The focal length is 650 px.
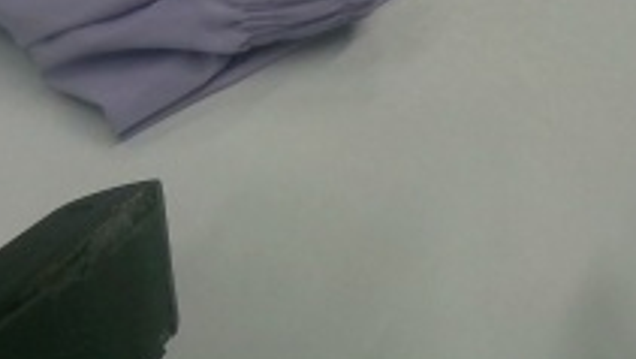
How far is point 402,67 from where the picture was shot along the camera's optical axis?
19.0 centimetres

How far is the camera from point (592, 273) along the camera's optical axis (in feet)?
0.49

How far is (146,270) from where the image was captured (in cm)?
8.8

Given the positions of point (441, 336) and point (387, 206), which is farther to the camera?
point (387, 206)

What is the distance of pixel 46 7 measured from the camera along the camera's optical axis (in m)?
0.17

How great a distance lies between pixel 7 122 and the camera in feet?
0.57

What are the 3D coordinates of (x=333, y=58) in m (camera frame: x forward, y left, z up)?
(0.191, -0.005, 0.035)

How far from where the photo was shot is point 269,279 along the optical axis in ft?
0.49

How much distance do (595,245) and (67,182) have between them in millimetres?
127

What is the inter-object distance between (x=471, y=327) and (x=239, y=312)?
50mm

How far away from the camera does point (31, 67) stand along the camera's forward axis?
18.5 centimetres

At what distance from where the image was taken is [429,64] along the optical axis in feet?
0.63

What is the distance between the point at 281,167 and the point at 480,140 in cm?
5.4

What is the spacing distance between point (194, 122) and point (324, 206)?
42 mm

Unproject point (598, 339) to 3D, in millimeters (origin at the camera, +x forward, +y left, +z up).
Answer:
(140, -64, -36)

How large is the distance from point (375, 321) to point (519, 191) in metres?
0.05

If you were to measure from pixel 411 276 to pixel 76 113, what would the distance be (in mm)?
94

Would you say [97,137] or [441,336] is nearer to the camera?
[441,336]

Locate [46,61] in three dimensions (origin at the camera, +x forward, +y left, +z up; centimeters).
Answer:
(16.8, 6.3, 2.8)

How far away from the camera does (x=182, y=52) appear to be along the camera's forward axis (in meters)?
0.17

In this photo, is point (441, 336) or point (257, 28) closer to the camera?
point (441, 336)

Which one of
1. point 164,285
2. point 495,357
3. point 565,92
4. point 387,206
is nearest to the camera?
point 164,285

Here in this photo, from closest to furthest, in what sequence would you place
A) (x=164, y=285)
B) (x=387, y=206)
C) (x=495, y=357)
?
(x=164, y=285) < (x=495, y=357) < (x=387, y=206)
